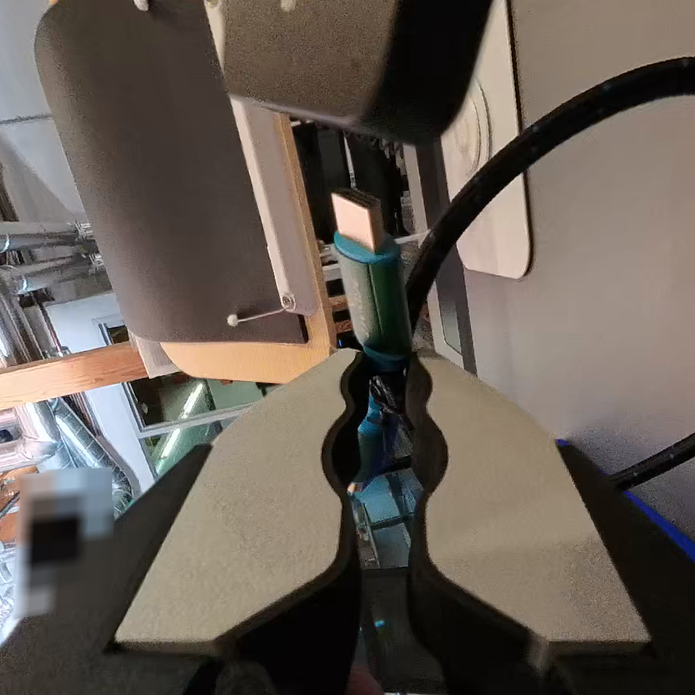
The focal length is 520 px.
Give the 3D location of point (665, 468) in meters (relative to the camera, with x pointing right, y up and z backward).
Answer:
(0.111, -0.042, -0.166)

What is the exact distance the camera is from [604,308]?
0.960 ft

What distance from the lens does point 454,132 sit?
1.470 feet

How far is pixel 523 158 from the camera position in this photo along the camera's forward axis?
0.351 feet

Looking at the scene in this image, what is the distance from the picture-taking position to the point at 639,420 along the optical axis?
27.7 centimetres

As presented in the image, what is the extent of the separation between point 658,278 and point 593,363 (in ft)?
0.278

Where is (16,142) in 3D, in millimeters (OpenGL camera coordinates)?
(-2479, 1511, -4369)

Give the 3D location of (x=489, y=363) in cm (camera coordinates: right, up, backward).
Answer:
(14.9, -2.0, -51.6)

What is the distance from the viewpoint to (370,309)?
0.114m

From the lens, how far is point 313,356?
425mm

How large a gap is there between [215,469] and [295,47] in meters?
0.066

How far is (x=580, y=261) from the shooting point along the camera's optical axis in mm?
310

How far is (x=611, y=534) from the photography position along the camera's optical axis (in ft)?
0.233

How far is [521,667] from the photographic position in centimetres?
5.6
